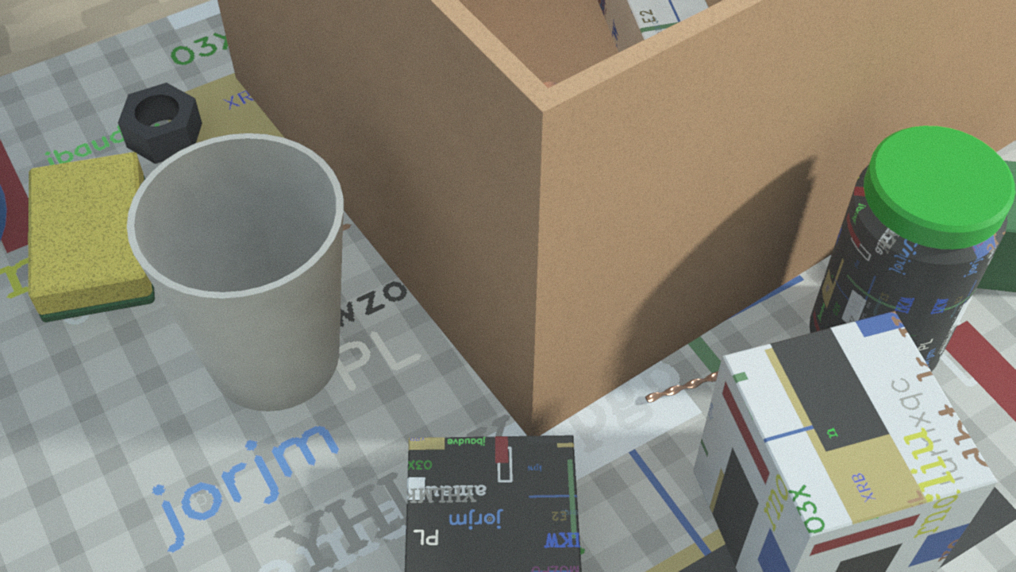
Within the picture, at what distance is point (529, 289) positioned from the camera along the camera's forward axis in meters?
0.50

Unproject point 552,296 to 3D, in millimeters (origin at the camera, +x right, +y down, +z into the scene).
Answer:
(18, 4, 501)

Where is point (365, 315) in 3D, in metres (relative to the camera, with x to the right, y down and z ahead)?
(-0.073, 0.015, 0.630)

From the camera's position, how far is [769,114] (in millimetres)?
506

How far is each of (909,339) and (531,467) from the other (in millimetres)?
170

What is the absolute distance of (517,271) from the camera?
0.50 metres

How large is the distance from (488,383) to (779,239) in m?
0.16

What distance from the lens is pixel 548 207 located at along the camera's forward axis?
1.486 ft

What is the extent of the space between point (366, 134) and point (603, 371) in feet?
0.52

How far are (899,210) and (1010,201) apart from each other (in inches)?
1.85

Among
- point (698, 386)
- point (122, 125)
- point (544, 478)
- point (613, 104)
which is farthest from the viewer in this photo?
point (122, 125)

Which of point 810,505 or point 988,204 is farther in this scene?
point 988,204

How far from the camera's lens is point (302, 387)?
23.05 inches

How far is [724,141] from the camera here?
1.635 feet

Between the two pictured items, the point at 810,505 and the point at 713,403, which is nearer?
the point at 810,505

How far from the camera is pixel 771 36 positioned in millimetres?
465

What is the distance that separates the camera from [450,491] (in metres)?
0.54
